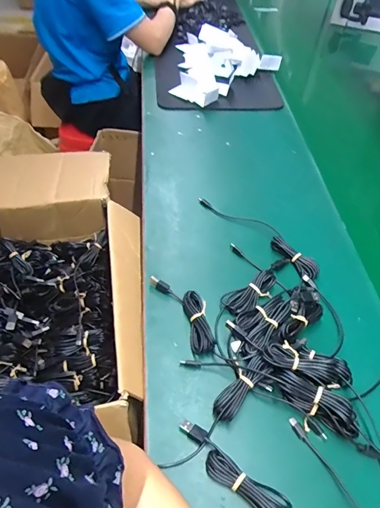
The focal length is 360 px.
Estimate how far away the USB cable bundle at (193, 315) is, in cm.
50.3
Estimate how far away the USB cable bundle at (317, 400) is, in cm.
42.7
